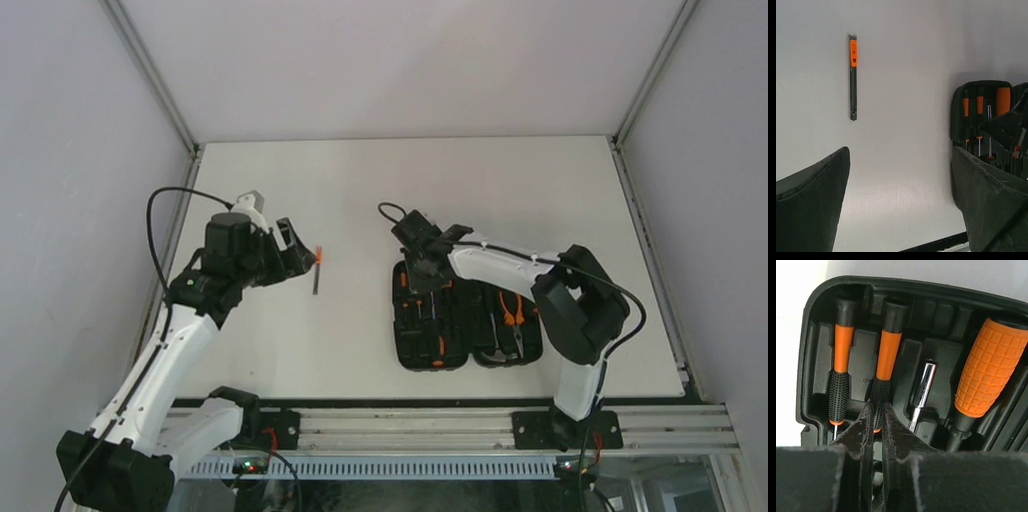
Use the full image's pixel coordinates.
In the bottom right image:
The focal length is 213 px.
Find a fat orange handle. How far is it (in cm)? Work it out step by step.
Pixel: (990, 368)
Endpoints: (967, 415), (1008, 325)
Size in the image = sqrt((1008 - 967)^2 + (415 - 325)^2) = 99 px
Real size ≈ 6.1 cm
Distance = focal length * real size / size in the image = 213 * 6.1 / 99 = 13.1 cm
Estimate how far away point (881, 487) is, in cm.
20.0
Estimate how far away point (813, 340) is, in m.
0.13
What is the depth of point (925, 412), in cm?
15.9
